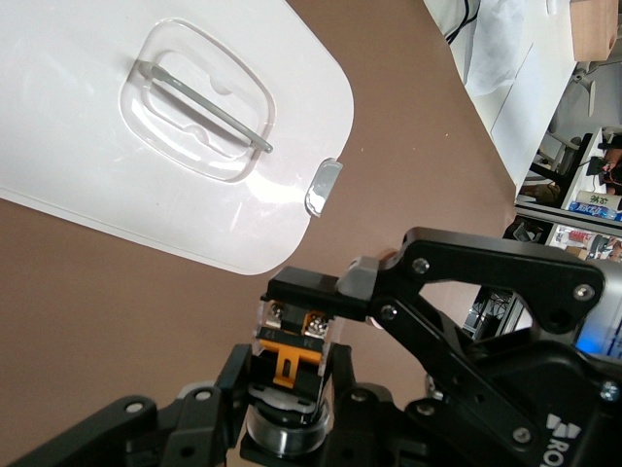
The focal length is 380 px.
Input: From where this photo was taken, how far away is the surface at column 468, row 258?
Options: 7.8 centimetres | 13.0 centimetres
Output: 13.0 centimetres
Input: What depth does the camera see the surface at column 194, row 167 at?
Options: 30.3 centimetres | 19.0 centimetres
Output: 30.3 centimetres
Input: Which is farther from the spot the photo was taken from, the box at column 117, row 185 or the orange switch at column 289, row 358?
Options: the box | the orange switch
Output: the box
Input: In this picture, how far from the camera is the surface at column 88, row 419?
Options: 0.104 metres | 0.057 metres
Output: 0.104 metres
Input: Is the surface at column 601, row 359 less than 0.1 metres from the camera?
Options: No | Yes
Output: No
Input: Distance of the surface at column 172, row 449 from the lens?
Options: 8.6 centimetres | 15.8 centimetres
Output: 8.6 centimetres
